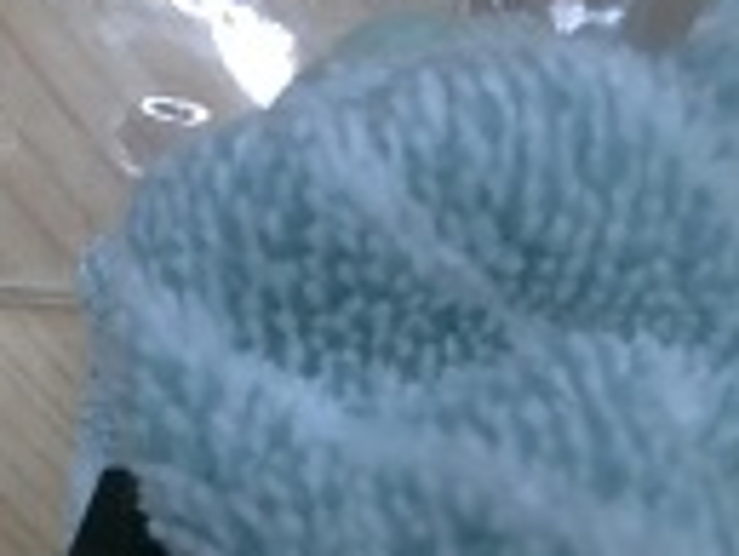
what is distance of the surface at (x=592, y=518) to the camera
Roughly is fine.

I'd estimate 7 centimeters.

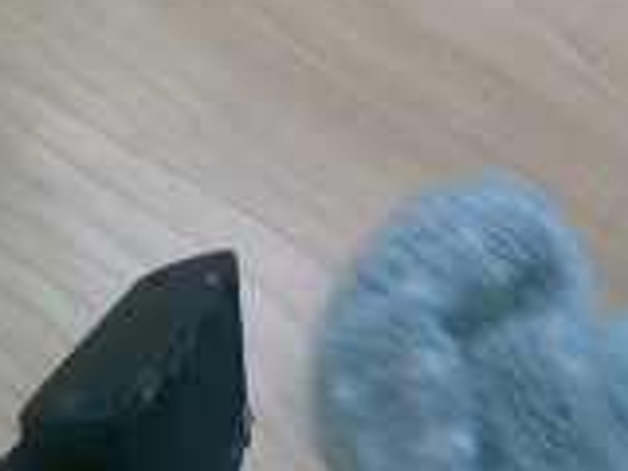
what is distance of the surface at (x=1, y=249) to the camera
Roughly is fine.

I'd estimate 22 centimeters.

